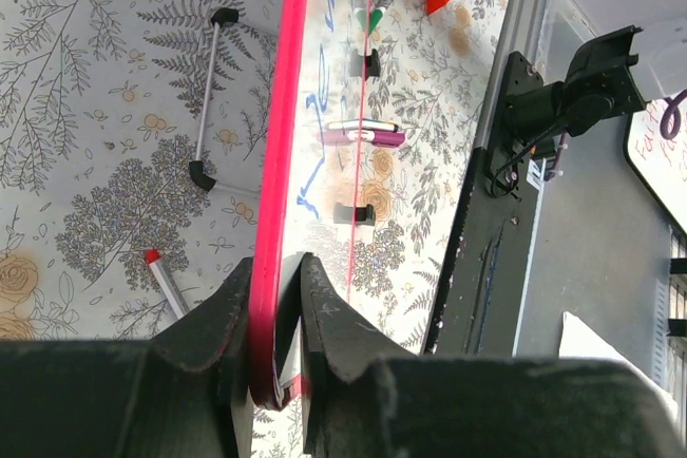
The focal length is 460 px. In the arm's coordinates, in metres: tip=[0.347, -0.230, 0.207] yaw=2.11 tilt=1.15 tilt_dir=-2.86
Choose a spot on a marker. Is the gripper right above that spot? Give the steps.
Marker: pixel (154, 261)
Where the gripper would land: (140, 288)
Offset right in the picture ≈ 0.007 m
Offset up in the picture ≈ 0.019 m
Picture right, in the arm's axes = (cos(yaw), sin(yaw)) = (cos(2.11), sin(2.11)) = (-0.513, 0.858)
Picture up, in the arm's axes = (-sin(yaw), cos(yaw)) = (-0.858, -0.513)
Move = offset right × picture right + offset up × picture up = 0.007 × (-0.513, 0.858) + 0.019 × (-0.858, -0.513) = (-0.020, -0.004) m
Target = tip + move = (0.347, -0.230) + (-0.020, -0.004) = (0.327, -0.234) m
Distance to move = √((-0.020)² + (-0.004)²) = 0.02040 m
Lined up (within 0.02 m)? 0.02040 ≥ 0.02, so no
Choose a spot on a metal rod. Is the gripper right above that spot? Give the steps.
Metal rod: pixel (216, 25)
Where the gripper would land: (140, 288)
Offset right in the picture ≈ 0.047 m
Offset up in the picture ≈ 0.218 m
Picture right, in the arm's axes = (cos(yaw), sin(yaw)) = (cos(2.11), sin(2.11)) = (-0.513, 0.858)
Picture up, in the arm's axes = (-sin(yaw), cos(yaw)) = (-0.858, -0.513)
Move = offset right × picture right + offset up × picture up = 0.047 × (-0.513, 0.858) + 0.218 × (-0.858, -0.513) = (-0.211, -0.072) m
Target = tip + move = (0.347, -0.230) + (-0.211, -0.072) = (0.136, -0.302) m
Distance to move = √((-0.211)² + (-0.072)²) = 0.223 m
Lined up (within 0.02 m)? 0.223 ≥ 0.02, so no
